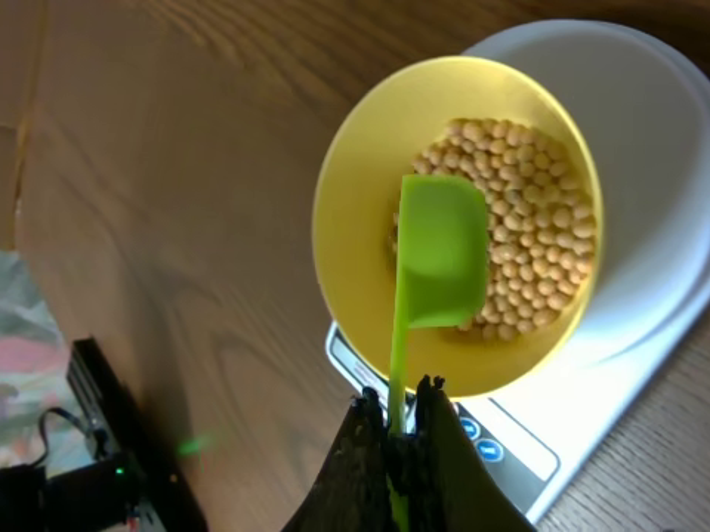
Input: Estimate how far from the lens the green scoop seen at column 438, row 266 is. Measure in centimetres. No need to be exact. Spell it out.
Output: Eleven centimetres.
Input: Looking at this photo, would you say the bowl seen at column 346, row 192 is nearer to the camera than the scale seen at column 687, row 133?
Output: No.
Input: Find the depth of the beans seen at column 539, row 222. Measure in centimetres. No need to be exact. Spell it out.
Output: Eighteen centimetres.
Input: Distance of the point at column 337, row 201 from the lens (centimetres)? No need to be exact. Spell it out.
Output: Twenty-one centimetres.
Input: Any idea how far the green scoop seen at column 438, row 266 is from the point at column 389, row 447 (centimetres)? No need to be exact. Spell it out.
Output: Five centimetres.
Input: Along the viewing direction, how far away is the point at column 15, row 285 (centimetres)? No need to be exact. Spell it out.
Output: Eighty-nine centimetres.
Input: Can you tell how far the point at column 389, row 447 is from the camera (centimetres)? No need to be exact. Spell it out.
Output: Seven centimetres.
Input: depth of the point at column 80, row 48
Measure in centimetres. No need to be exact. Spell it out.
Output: Sixty-one centimetres.
